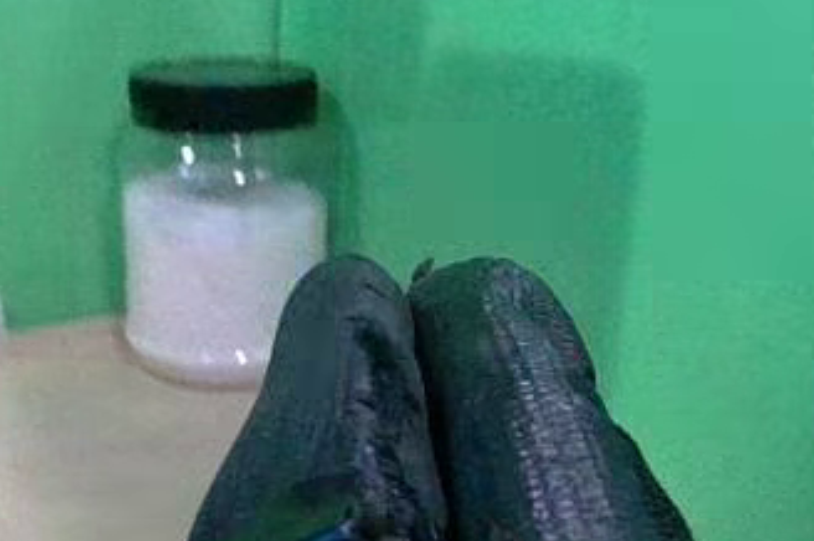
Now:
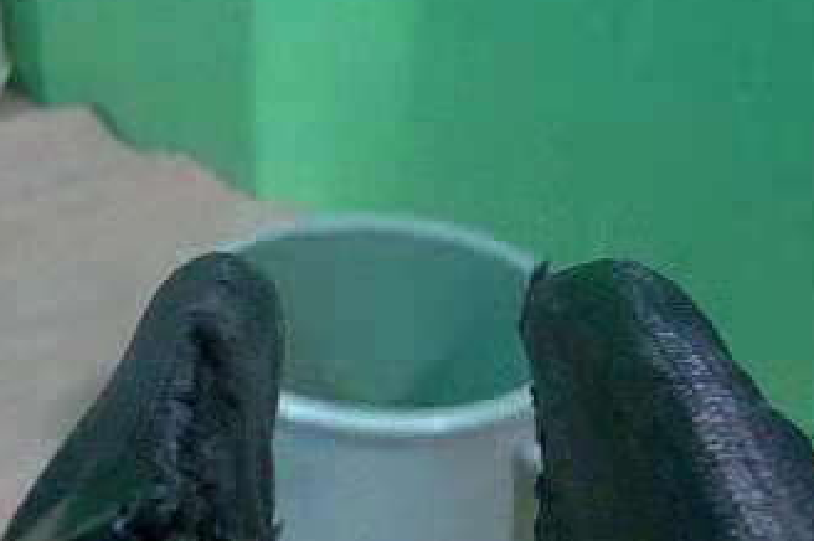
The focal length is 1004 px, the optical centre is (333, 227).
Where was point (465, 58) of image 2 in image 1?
out of view
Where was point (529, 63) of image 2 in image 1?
out of view
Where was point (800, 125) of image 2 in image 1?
out of view
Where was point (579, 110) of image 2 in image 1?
out of view
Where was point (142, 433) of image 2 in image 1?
on the gripper
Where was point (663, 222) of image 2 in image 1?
out of view
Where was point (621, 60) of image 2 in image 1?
out of view
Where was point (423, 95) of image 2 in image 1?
out of view
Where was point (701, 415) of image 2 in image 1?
on the gripper
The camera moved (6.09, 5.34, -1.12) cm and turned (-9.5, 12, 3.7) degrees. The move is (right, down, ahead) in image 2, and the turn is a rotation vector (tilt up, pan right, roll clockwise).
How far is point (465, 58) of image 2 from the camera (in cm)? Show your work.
In image 1: out of view, so can't triangulate
Depth by eye ≈ 33.7 cm
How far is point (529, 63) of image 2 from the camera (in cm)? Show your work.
In image 1: out of view, so can't triangulate
Depth by eye ≈ 31.9 cm
